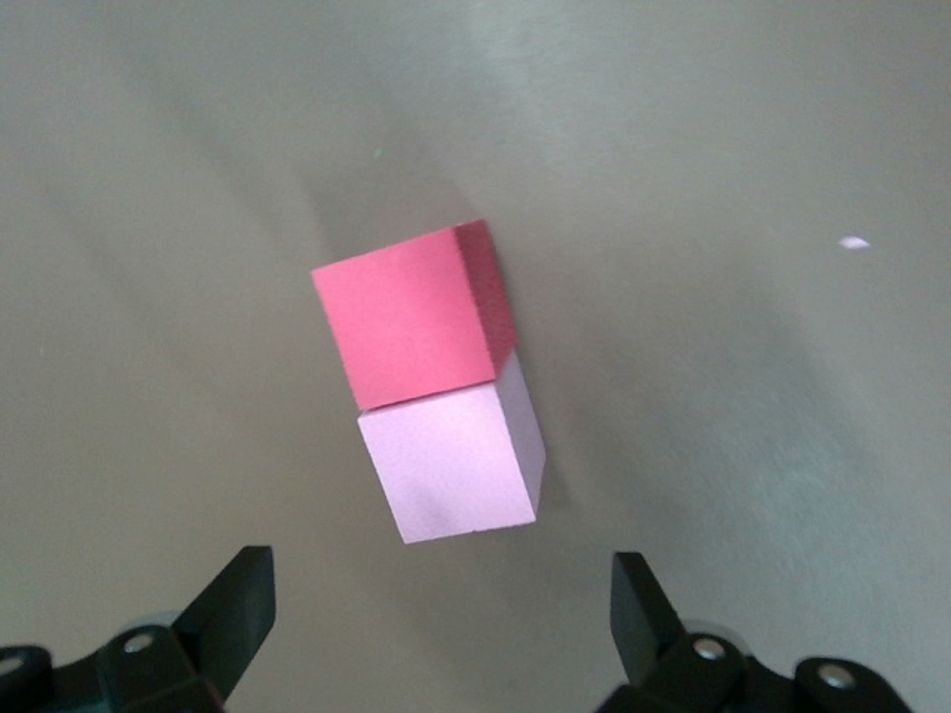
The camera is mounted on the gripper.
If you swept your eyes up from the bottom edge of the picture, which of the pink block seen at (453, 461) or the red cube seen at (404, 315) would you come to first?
the pink block
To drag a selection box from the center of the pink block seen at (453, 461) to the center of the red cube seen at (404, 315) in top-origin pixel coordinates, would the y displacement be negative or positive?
negative
